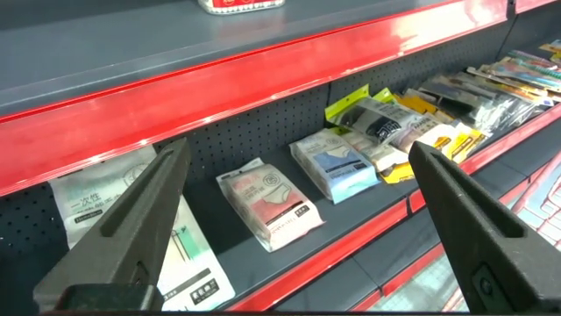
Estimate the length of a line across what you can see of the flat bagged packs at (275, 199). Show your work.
Real span ≈ 13.0 cm
Opposite edges: (244, 223), (295, 185)
Apparent span = sqrt((295 - 244)^2 + (223 - 185)^2) = 64 px
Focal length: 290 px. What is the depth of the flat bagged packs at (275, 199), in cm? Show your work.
Distance = focal length * real span / apparent span = 290 * 13.0 / 64 = 58.9 cm
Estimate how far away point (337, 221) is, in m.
0.60
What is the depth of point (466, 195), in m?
0.10
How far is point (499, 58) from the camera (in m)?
1.11
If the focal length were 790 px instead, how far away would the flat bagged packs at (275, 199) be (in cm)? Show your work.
Distance = focal length * real span / apparent span = 790 * 13.0 / 64 = 160.5 cm
